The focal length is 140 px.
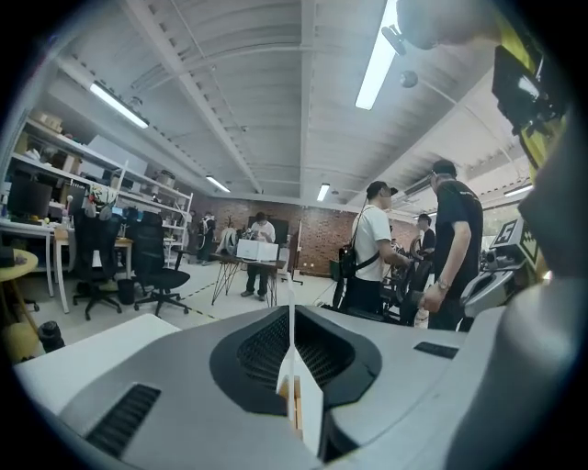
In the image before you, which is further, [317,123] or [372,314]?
[317,123]

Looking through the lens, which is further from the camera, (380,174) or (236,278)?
(236,278)

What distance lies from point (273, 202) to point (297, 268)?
7.771ft

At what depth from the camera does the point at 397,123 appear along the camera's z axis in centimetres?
138.5

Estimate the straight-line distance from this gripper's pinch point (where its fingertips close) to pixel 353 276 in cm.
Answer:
110.8

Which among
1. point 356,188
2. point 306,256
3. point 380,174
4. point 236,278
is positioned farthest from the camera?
point 306,256

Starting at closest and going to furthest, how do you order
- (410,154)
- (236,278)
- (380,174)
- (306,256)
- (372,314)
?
(372,314) < (410,154) < (380,174) < (236,278) < (306,256)

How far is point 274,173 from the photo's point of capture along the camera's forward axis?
357.5 centimetres

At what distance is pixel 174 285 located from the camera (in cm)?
112.5

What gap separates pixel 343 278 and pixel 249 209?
4184mm

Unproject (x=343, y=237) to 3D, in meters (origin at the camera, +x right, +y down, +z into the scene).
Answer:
(1.643, 0.108, 4.542)

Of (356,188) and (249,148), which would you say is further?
(356,188)

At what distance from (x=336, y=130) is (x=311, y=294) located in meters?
3.111

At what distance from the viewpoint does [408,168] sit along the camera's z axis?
7.382 ft

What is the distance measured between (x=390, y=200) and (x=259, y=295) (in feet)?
7.481

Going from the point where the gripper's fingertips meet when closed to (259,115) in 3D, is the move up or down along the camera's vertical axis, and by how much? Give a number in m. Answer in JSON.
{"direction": "up", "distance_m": 1.873}

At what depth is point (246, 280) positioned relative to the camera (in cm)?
302.0

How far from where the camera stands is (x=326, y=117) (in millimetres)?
1640

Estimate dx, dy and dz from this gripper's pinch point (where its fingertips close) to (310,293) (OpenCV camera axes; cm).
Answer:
(33.1, 124.1, 276.9)

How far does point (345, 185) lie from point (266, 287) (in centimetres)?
333.4

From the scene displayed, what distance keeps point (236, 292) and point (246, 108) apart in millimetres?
2989

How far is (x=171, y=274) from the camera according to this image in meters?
1.259

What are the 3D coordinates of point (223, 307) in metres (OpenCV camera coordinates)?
(-0.979, 1.013, 1.670)

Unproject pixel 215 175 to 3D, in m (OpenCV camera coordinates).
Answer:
(-2.551, -1.889, 3.940)

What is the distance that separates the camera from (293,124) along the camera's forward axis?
186.0 centimetres

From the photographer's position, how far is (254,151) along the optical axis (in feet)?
8.804

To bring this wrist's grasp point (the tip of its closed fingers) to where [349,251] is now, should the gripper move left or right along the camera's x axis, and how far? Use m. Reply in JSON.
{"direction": "right", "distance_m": 0.450}
